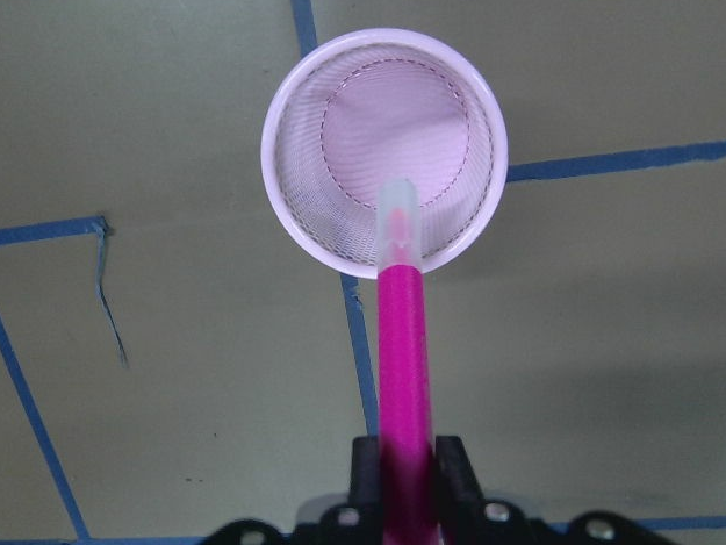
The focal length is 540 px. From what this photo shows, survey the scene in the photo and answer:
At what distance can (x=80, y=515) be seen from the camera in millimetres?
407

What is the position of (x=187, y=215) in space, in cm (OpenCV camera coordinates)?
(-10.2, -3.3, 31.6)

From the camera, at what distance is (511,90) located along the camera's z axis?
27.4 centimetres

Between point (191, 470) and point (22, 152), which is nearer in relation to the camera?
point (22, 152)

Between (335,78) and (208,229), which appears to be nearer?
(335,78)

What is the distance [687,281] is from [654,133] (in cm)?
8.6

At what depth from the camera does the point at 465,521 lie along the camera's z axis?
0.112 m

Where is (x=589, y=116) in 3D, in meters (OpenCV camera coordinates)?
(0.115, -0.079, 0.275)

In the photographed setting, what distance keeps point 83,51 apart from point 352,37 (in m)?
0.185

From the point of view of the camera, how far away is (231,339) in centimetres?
34.1

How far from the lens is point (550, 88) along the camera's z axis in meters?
0.272

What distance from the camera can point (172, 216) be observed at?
0.318 m

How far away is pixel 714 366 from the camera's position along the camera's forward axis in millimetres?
313

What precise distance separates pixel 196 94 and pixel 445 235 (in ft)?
0.538

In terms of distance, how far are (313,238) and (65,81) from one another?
0.626ft

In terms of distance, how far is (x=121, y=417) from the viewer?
371 millimetres

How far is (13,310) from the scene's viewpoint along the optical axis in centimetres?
35.1

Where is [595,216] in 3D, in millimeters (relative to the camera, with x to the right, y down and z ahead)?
(126, -30, 292)

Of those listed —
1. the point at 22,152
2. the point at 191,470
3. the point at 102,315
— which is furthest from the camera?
the point at 191,470

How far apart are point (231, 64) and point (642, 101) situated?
211 millimetres

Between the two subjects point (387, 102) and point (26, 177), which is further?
point (26, 177)

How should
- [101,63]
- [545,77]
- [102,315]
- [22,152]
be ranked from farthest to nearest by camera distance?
[102,315] → [22,152] → [101,63] → [545,77]

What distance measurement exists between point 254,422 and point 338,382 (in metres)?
0.066
